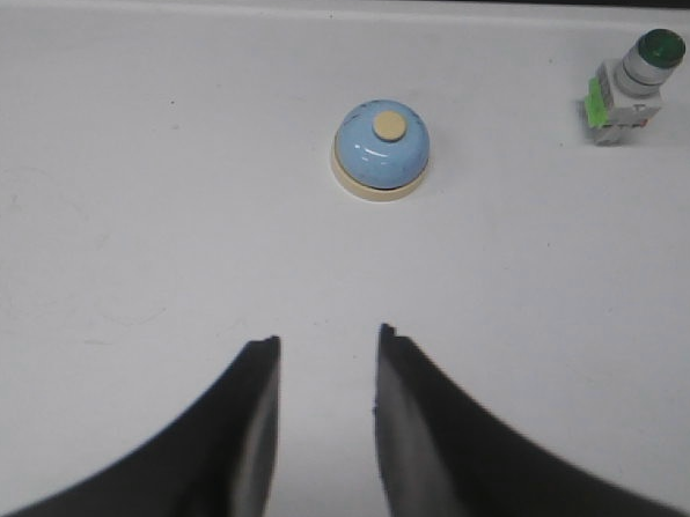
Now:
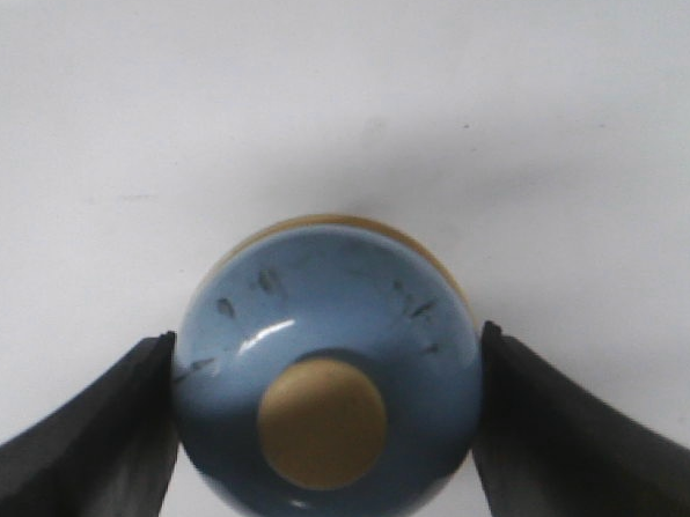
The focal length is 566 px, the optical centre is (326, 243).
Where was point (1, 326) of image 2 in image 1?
[209, 137]
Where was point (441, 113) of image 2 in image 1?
[442, 90]
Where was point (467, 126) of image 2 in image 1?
[453, 97]
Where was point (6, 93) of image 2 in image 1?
[240, 42]
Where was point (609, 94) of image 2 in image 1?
[519, 97]
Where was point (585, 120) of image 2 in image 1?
[508, 105]
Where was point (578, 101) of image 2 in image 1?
[505, 97]
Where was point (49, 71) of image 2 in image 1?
[263, 38]
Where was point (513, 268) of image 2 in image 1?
[468, 160]
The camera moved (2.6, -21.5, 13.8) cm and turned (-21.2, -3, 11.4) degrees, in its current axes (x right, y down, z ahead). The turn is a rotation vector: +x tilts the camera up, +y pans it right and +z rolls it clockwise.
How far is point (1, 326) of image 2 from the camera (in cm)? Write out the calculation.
In image 1: (209, 137)
Lens distortion: small
Without the rotation = (209, 137) rotated by (21.2, 3, -11.4) degrees = (181, -76)
Shift in y = -76 - 326 = -402 px
Pixels from centre = -76 - 243 = -319 px
Depth = (focal length * move down - pixels from centre * move ahead) / shift = (566 * (-21.5) - (-319) * 13.8) / (-402) = (-12169 - (-4402.2)) / (-402) = -7766.8 / (-402) = 19.3 cm
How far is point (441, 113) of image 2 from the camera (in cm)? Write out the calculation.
In image 1: (442, 90)
Lens distortion: small
Without the rotation = (442, 90) rotated by (21.2, 3, -11.4) degrees = (437, -206)
Shift in y = -206 - 113 = -319 px
Pixels from centre = -206 - 243 = -449 px
Depth = (focal length * move down - pixels from centre * move ahead) / shift = (566 * (-21.5) - (-449) * 13.8) / (-319) = (-12169 - (-6196.2)) / (-319) = -5972.8 / (-319) = 18.7 cm
